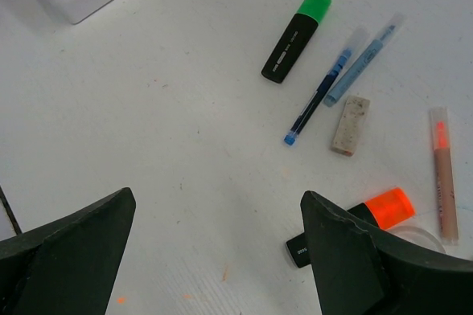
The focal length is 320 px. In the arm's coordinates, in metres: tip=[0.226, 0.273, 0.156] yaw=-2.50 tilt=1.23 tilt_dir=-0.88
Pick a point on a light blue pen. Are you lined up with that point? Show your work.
Light blue pen: pixel (393, 25)
Spot straight below the gripper: (246, 232)
Error right in the image ≈ 0.151 m
Error up in the image ≈ 0.200 m
Image right, in the arm's axes = (cos(yaw), sin(yaw)) = (cos(-2.50), sin(-2.50)) = (-0.801, -0.598)
Image up, in the arm's axes = (-sin(yaw), cos(yaw)) = (0.598, -0.801)
Move = error right × image right + error up × image up = 0.151 × (-0.801, -0.598) + 0.200 × (0.598, -0.801) = (-0.001, -0.250) m
Target = tip + move = (0.226, 0.273) + (-0.001, -0.250) = (0.225, 0.023) m
Length of the move = √((-0.001)² + (-0.250)²) = 0.250 m
Lined up (within 0.02 m)? 0.250 ≥ 0.02, so no
